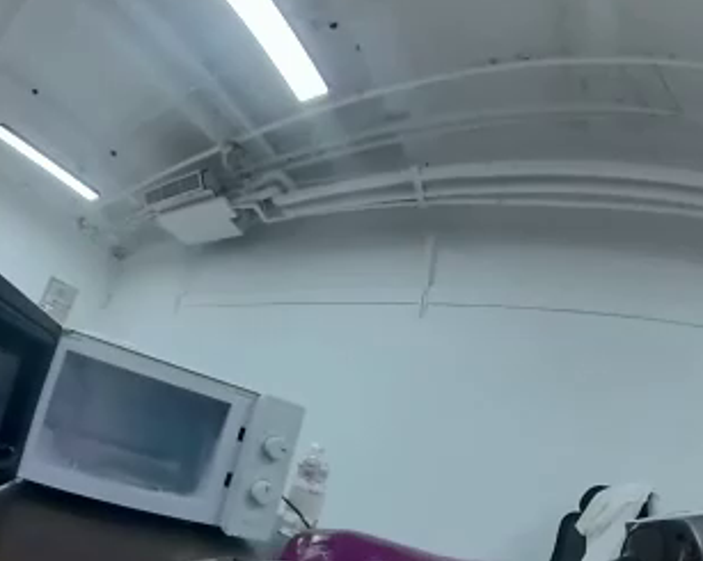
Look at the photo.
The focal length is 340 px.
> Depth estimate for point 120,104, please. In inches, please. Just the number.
107.1
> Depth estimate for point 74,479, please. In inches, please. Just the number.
12.6
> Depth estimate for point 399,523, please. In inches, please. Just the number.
67.3
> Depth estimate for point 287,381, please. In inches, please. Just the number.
97.8
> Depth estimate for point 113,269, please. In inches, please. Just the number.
167.6
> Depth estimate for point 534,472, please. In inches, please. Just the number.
66.7
